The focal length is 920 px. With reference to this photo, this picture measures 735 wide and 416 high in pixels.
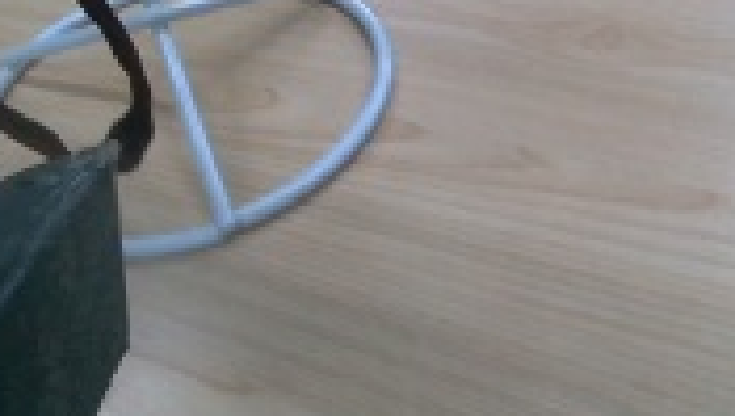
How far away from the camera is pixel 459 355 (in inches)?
8.43

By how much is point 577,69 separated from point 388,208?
0.08 metres

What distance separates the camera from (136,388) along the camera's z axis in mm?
220

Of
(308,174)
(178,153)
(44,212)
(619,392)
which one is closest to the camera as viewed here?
(44,212)

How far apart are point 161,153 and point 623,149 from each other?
0.14 metres

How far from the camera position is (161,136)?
0.923 feet

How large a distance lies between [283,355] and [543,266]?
68 millimetres

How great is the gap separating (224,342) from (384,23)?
0.429ft

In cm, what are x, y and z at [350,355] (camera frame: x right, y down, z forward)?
(-0.4, 3.5, 21.8)

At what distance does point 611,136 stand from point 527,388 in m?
0.08

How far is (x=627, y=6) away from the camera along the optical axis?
0.29m

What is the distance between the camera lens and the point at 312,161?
0.863 ft

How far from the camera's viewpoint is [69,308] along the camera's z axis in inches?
3.33

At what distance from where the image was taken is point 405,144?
26.5 cm

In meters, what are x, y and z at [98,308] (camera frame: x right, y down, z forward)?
(-0.027, 0.010, 0.092)

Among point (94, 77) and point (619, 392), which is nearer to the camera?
point (619, 392)

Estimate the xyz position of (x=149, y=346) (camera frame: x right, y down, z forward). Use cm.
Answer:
(-5.4, 3.4, 22.9)

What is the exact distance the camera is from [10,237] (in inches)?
3.11

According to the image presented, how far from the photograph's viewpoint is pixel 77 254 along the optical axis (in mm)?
87

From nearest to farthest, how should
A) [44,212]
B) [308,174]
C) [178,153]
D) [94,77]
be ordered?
[44,212]
[308,174]
[178,153]
[94,77]

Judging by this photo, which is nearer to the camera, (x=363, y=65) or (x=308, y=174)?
(x=308, y=174)

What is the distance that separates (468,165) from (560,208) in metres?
0.03

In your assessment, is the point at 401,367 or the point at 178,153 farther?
the point at 178,153
